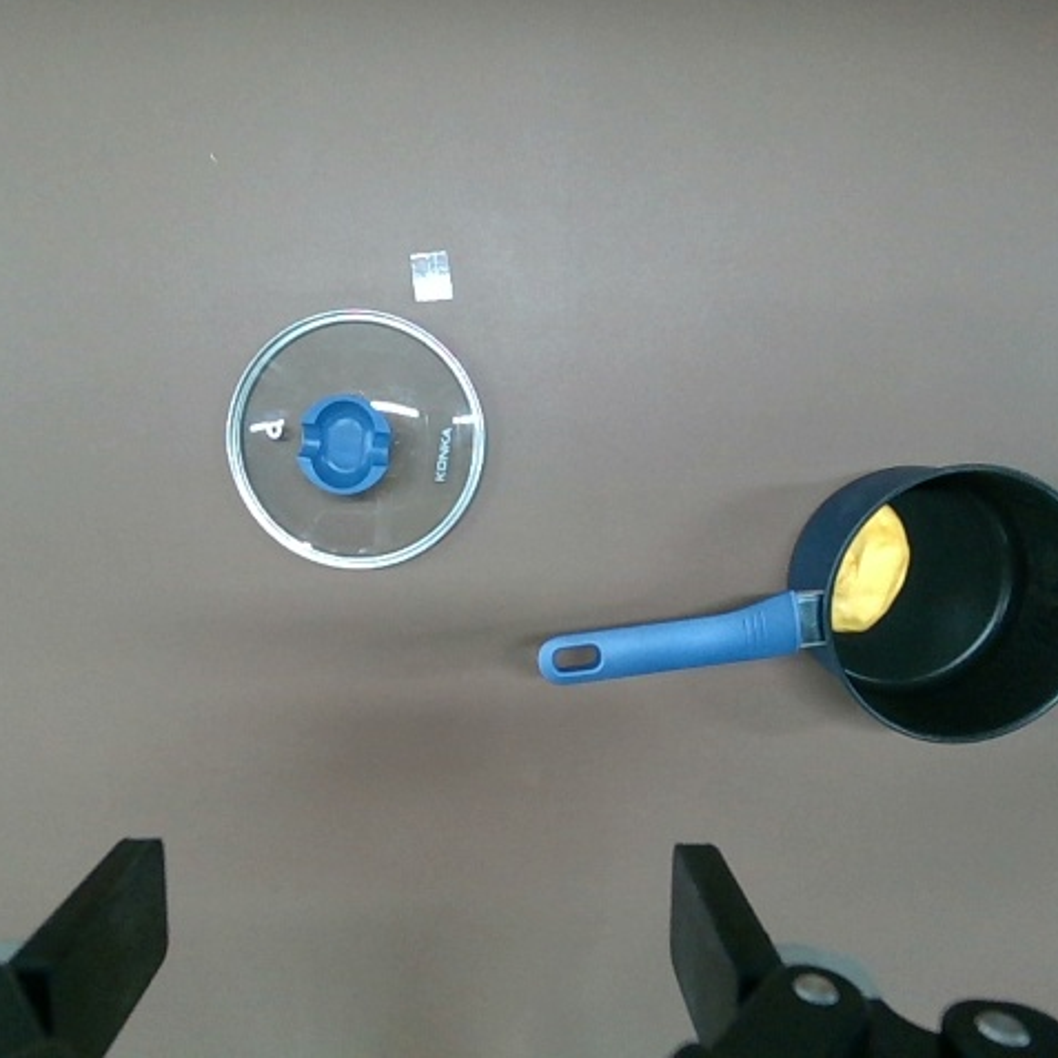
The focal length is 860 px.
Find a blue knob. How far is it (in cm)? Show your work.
Location: (344, 458)
Edge pixels: (339, 493), (351, 396)
Span in the image = √((351 − 339)² + (493 − 396)²) = 98 px
Real span ≈ 6.0 cm
Distance from the camera = focal length × real span ÷ span in the image = 860 × 6.0 ÷ 98 = 52.7 cm
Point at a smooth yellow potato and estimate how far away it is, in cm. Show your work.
Location: (872, 575)
Edge pixels: (843, 630), (900, 517)
Span in the image = √((900 − 843)² + (630 − 517)²) = 127 px
Real span ≈ 8.3 cm
Distance from the camera = focal length × real span ÷ span in the image = 860 × 8.3 ÷ 127 = 56.2 cm
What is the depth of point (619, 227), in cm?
56.0
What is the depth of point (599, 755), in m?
0.61
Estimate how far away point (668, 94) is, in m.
0.55
